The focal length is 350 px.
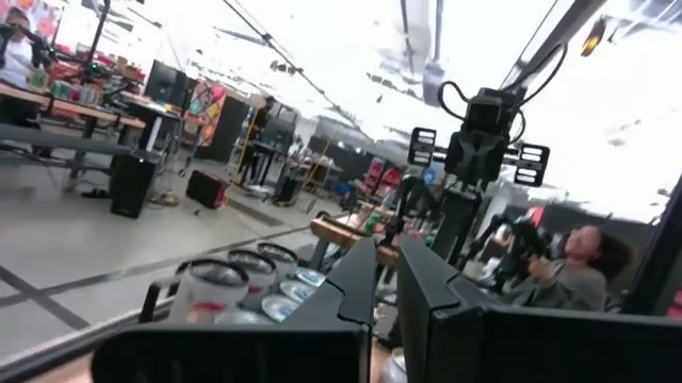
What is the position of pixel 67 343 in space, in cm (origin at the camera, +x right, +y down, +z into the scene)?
(-33.6, 18.2, 41.6)

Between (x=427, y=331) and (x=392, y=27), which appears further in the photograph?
(x=392, y=27)

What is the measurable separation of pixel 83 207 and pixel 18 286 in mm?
1496

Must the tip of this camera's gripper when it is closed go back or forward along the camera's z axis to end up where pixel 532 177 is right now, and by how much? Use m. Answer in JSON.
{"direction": "forward", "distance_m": 0.355}

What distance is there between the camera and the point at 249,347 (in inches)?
1.40

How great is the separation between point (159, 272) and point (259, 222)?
2.283 metres

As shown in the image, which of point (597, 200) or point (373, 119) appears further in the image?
point (373, 119)

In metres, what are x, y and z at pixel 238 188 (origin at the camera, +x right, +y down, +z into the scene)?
(-1.825, -0.095, 5.996)

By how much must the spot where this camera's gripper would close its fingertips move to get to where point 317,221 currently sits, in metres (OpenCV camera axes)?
(-0.155, 0.133, 1.799)

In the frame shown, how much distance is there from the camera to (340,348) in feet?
0.124

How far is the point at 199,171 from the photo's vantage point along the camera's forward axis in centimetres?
469.4

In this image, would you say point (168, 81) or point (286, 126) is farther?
point (286, 126)

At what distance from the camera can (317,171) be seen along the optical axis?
219.75 inches

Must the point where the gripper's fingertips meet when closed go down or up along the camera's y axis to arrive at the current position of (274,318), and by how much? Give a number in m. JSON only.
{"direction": "down", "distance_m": 0.095}

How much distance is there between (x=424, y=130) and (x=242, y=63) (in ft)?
17.792

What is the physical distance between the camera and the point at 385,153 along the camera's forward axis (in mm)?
5290

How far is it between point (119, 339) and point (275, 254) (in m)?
0.395

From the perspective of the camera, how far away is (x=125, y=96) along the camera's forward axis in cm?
376.5

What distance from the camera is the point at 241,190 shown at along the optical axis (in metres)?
6.004

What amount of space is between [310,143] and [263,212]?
1.323 m

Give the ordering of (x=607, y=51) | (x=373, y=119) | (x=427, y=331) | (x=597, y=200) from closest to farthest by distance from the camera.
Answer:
(x=427, y=331) < (x=607, y=51) < (x=597, y=200) < (x=373, y=119)

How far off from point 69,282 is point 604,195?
16.914ft

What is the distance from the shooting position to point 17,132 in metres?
2.744

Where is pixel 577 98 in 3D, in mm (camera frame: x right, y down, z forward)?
(2676, -1100, 3909)

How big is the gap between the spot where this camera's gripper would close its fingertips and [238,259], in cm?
28.3

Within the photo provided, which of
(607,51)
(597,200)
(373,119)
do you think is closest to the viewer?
(607,51)

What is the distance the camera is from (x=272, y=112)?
219.72 inches
